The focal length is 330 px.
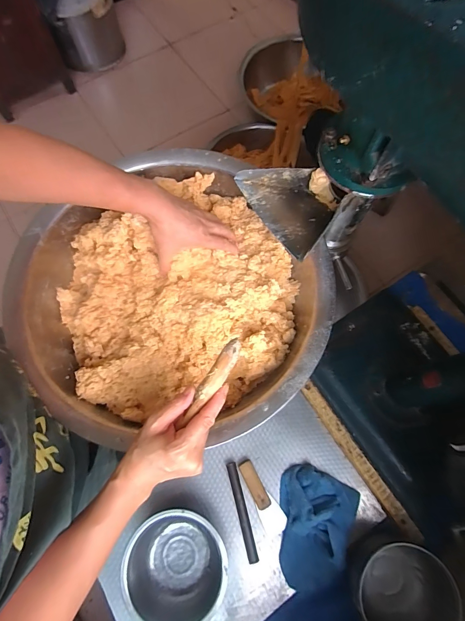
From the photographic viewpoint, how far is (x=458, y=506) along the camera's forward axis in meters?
0.480

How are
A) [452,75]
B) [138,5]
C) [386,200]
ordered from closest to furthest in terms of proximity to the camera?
[452,75] → [386,200] → [138,5]

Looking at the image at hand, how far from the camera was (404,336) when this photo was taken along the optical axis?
0.757 metres

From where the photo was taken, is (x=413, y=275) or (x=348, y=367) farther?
(x=413, y=275)

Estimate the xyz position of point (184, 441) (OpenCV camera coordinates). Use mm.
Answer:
(-49, 136, 345)

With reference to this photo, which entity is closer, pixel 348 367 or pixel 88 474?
pixel 88 474

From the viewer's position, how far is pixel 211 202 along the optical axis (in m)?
0.574

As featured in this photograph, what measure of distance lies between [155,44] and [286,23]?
0.742m

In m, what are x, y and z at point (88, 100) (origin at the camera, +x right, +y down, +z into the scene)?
(-0.725, -1.060, 1.675)

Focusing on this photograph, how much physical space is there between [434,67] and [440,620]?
813mm

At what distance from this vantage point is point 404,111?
24.0 centimetres

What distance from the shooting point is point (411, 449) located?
2.236 ft

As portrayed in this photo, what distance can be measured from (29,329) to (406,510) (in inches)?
30.43

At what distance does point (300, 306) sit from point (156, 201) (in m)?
0.279

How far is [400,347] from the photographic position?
29.34 inches

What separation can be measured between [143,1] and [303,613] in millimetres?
2736

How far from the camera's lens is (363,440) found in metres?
0.703

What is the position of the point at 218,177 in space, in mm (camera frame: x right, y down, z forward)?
(-25, -229, 573)

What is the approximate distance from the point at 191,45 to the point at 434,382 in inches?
83.45

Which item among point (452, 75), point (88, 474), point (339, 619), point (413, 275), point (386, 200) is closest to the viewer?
point (452, 75)

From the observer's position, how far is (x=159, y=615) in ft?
1.881

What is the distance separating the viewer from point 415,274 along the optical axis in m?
0.870
